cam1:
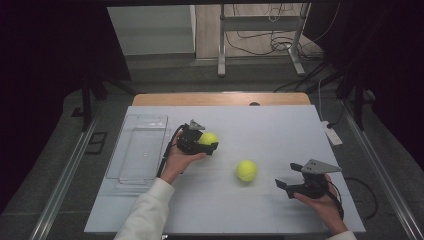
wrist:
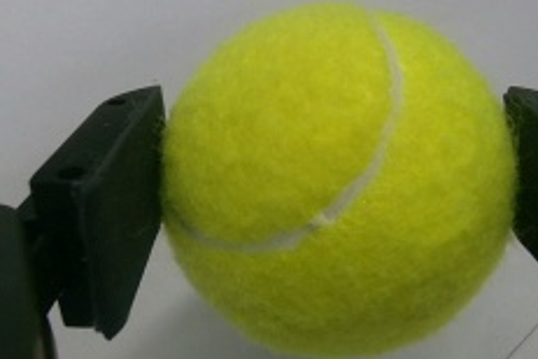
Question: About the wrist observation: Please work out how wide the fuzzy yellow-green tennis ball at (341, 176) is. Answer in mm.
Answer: 65 millimetres

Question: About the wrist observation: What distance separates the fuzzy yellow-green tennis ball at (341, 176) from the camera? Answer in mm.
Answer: 80 millimetres

